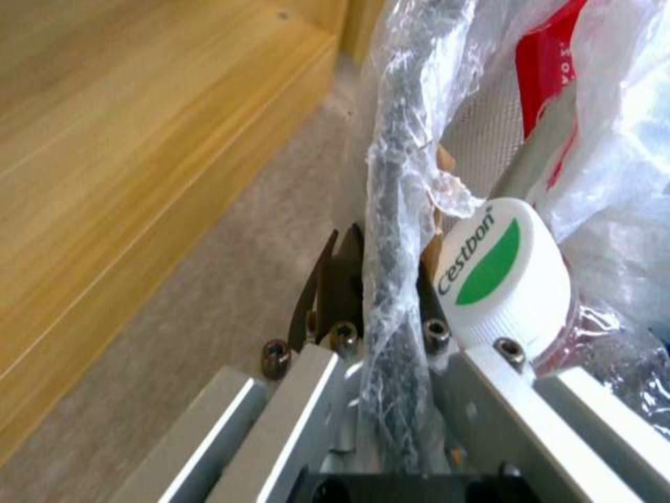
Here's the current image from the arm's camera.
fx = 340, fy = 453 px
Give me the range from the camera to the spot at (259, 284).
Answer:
42 cm
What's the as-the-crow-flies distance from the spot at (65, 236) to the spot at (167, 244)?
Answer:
8 cm
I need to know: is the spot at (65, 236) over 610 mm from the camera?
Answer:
no
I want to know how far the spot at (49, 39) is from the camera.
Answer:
37 cm
